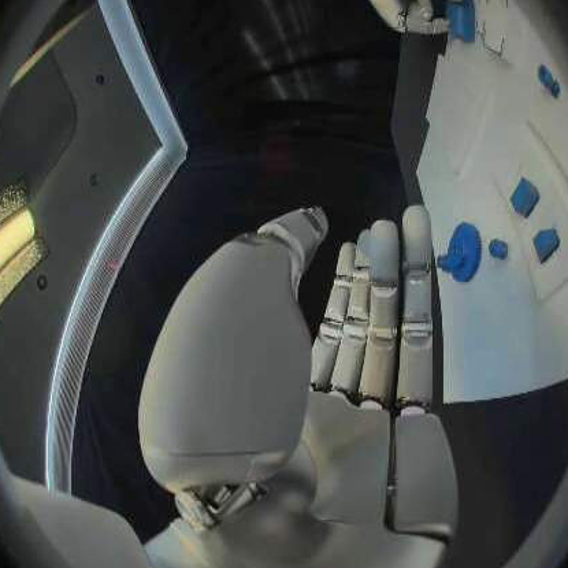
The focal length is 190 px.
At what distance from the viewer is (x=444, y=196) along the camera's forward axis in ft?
0.75

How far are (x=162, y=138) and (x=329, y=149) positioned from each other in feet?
4.75

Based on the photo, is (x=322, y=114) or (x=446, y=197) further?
(x=322, y=114)

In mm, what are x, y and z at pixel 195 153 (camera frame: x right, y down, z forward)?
(-792, -914, 1378)

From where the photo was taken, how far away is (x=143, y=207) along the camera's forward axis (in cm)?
117.8

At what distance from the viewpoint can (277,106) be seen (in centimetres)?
98.0

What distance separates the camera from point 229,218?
3.180 feet

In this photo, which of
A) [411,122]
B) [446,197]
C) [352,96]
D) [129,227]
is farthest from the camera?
[129,227]

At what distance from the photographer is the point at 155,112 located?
1188 mm

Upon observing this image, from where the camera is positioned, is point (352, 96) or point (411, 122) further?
point (352, 96)

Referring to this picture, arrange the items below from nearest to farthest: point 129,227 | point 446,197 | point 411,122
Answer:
point 446,197 < point 411,122 < point 129,227

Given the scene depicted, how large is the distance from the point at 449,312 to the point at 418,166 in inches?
12.05

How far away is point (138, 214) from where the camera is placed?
3.793ft

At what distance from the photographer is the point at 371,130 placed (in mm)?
862

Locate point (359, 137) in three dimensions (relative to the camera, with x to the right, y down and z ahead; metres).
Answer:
(0.447, -0.707, 0.924)

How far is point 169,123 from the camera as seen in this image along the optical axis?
4.236ft

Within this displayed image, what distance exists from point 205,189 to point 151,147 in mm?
776

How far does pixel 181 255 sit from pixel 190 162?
824 millimetres

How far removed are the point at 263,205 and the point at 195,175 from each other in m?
0.73

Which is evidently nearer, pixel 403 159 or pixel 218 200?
pixel 403 159

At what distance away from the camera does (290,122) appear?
1.04 m

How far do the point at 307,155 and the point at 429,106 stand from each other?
33.30 inches

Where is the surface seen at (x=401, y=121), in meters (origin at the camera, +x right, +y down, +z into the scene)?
(0.334, -0.376, 0.385)
